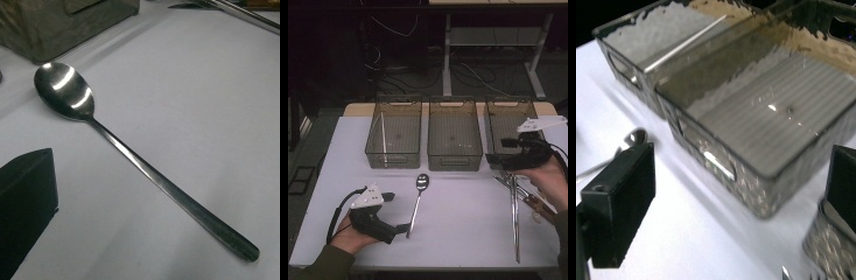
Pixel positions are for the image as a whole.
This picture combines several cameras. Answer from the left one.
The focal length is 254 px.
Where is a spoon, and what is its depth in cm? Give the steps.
Location: (141, 162)
Opposite edges: (40, 66), (224, 247)
Size in pixels = √((224 - 40)² + (247 - 66)²) = 258 px
Real size ≈ 17.0 cm
Depth = focal length × real size / size in pixels = 254 × 17.0 / 258 = 16.7 cm
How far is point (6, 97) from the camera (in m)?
0.19
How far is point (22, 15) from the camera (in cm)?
18.4
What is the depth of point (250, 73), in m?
0.24
